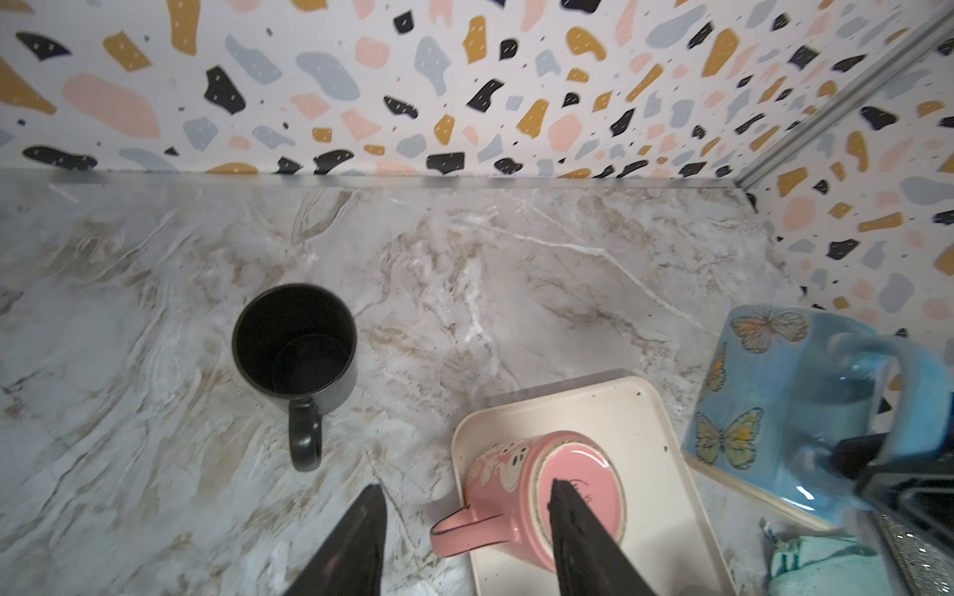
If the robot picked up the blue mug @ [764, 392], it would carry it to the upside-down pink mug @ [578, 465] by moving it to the left in the frame.
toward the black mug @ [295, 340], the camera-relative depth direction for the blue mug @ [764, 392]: farther
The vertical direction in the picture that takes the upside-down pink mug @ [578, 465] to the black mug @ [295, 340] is up.
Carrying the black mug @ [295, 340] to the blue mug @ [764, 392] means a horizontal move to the right in the frame.
